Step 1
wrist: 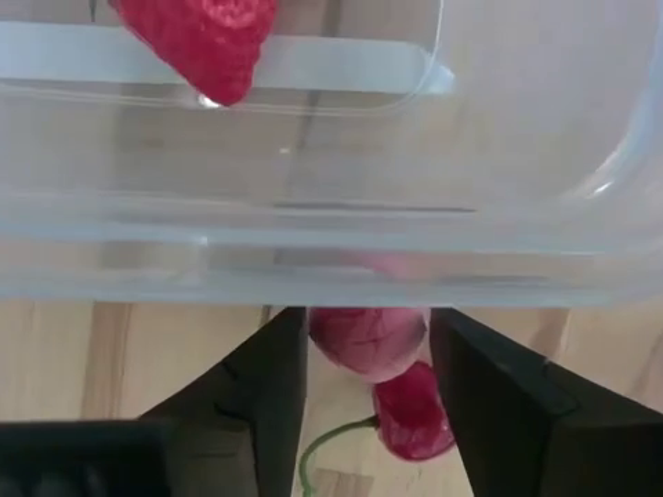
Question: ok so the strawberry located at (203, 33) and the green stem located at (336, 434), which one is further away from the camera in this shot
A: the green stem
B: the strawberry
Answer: A

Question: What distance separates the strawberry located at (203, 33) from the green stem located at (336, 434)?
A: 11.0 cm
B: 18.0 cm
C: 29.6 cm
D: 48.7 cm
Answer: A

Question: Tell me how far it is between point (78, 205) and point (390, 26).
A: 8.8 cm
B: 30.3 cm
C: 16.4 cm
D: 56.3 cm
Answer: A

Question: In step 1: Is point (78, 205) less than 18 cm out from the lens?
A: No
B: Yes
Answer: B

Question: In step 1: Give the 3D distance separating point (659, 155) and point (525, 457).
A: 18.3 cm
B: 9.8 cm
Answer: B

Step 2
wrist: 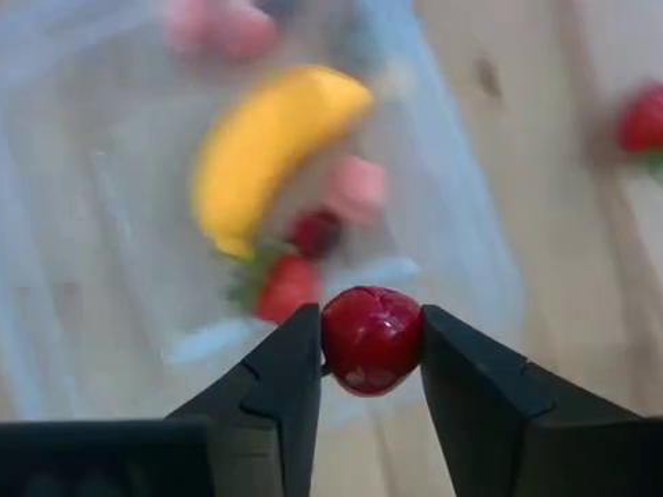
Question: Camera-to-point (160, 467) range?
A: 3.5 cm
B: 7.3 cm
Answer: A

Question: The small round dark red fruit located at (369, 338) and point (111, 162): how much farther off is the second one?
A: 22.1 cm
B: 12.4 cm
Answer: B

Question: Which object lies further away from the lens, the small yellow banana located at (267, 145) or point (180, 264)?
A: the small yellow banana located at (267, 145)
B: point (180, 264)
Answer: B

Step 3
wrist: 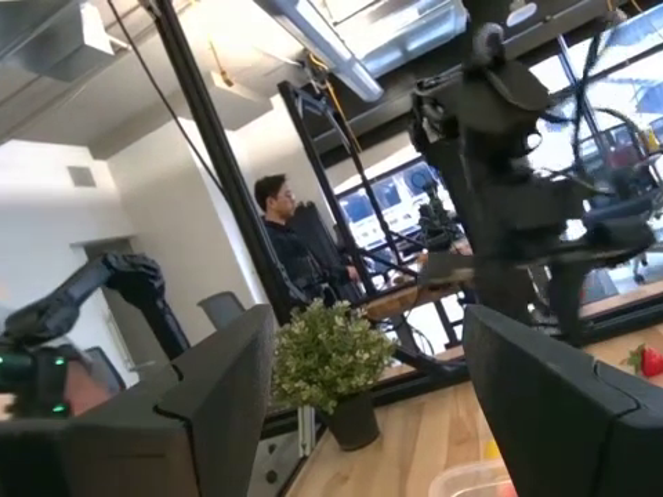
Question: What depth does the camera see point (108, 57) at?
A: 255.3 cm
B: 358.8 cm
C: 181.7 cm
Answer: A

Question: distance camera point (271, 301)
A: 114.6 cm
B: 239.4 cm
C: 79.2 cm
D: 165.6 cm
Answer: C

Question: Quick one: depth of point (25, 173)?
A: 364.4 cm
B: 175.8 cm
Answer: A

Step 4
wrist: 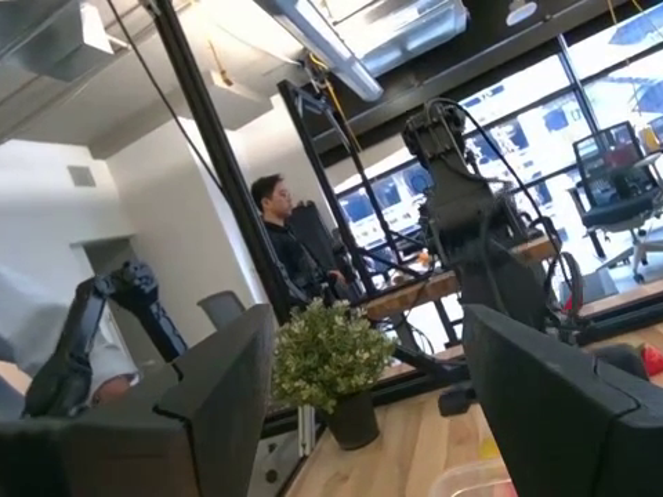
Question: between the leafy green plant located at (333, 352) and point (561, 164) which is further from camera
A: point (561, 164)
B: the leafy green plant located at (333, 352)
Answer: A

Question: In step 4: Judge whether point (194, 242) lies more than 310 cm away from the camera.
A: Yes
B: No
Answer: A

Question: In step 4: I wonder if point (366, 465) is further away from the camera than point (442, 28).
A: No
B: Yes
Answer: A

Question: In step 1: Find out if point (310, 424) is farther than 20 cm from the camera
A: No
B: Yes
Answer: A

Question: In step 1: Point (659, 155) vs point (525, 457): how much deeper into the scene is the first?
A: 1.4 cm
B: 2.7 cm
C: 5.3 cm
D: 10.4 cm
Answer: C

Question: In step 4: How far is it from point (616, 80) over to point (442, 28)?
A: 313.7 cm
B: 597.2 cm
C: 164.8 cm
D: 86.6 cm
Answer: C

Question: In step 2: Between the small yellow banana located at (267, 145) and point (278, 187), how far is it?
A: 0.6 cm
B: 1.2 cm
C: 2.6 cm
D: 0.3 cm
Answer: C

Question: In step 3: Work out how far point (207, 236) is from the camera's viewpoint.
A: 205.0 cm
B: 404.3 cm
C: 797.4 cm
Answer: B

